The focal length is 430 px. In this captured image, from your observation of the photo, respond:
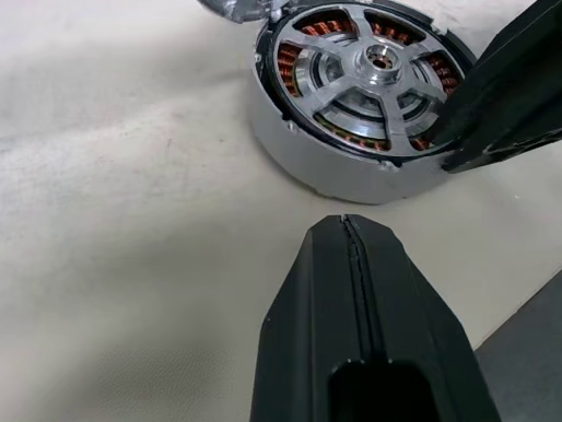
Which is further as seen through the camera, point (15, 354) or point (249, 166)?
point (249, 166)

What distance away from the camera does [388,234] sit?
0.273 ft

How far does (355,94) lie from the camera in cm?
15.8

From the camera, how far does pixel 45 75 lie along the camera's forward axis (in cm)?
20.2

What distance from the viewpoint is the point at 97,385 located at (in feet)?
0.40

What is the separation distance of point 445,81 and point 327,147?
0.211 ft

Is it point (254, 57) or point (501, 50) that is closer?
point (501, 50)

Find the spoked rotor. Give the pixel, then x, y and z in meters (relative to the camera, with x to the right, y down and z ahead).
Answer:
(372, 70), at (0.034, -0.053, 0.158)

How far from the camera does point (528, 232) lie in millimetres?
155

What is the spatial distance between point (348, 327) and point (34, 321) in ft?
0.36

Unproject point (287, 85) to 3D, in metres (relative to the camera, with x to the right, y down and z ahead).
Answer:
(0.002, -0.046, 0.155)

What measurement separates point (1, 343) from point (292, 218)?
9.6 centimetres

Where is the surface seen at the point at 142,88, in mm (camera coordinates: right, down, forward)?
(-63, -57, 198)

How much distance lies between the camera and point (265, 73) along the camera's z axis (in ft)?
0.52

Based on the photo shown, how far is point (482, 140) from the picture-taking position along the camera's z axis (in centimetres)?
13.1

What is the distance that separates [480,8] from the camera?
0.831 feet

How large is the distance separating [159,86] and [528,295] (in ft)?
0.57

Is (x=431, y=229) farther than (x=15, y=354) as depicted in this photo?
Yes
